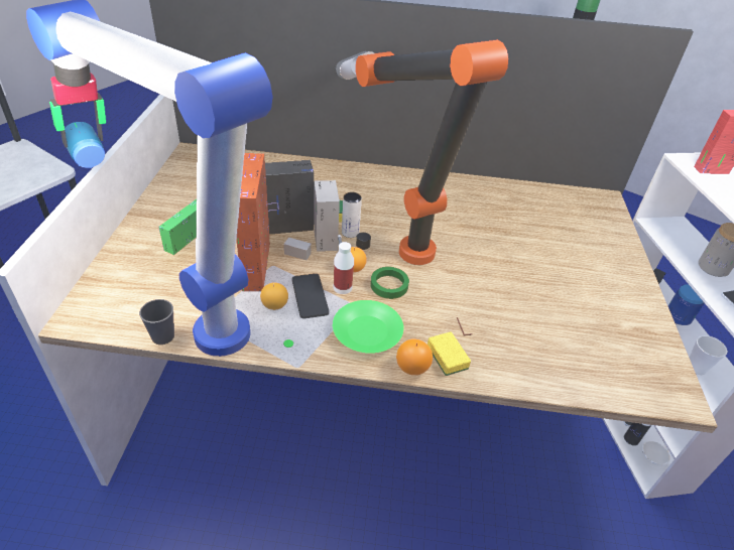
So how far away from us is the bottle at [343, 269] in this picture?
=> 4.7 ft.
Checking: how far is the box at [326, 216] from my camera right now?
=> 5.0 ft.
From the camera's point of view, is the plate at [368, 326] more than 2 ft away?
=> Yes.
